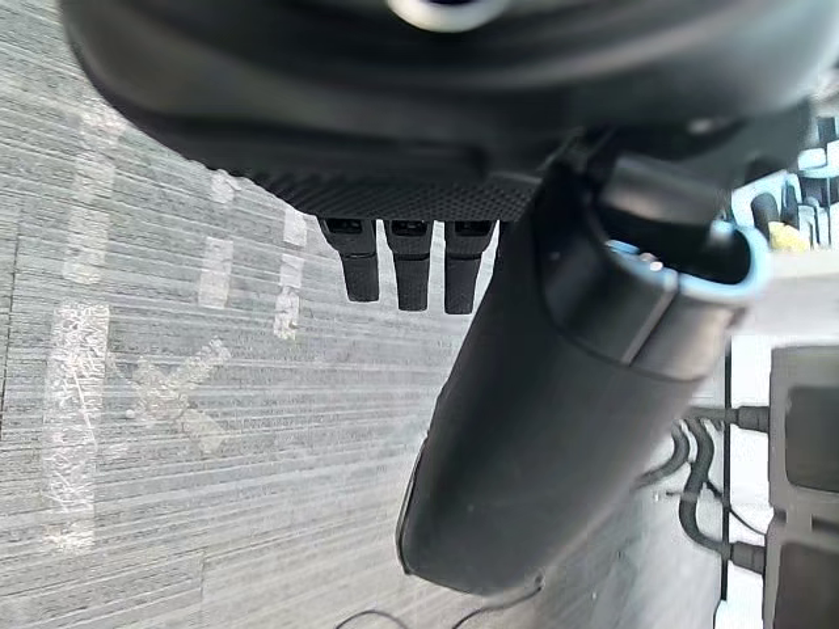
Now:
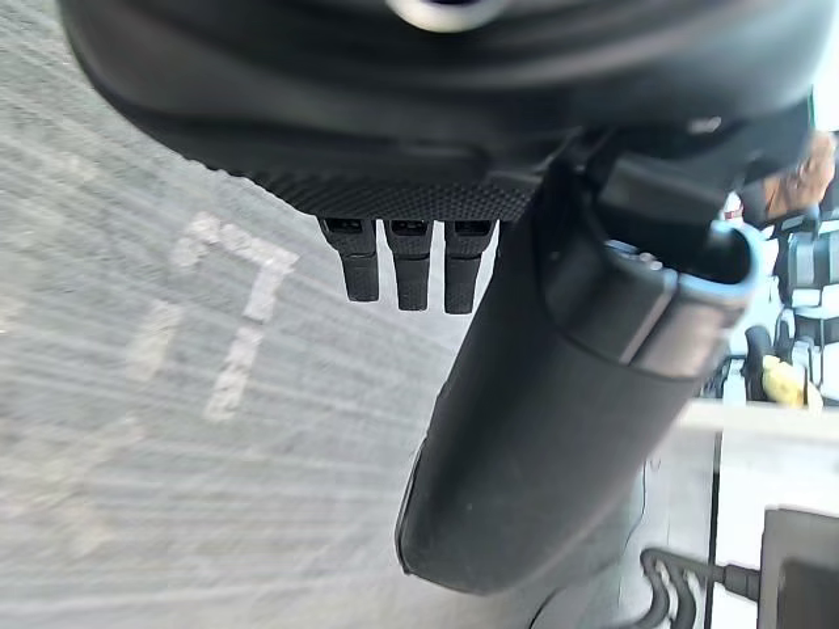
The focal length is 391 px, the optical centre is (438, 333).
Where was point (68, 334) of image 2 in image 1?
[150, 275]
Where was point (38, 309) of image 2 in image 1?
[120, 256]
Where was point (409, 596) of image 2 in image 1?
hidden
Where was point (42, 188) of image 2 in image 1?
[93, 144]
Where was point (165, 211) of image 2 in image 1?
hidden
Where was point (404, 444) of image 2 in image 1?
[440, 346]
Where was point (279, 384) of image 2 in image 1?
[327, 302]
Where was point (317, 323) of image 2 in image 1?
hidden
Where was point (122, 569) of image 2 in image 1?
[239, 462]
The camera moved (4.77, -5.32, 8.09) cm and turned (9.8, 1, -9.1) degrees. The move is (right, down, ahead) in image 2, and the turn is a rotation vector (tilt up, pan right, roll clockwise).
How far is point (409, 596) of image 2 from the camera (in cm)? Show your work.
Same point in image 1: hidden, so can't triangulate
Depth ≈ 88.0 cm
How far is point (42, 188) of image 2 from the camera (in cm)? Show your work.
Same point in image 1: (93, 144)
Lens distortion: too large to triangulate
Depth ≈ 44.7 cm
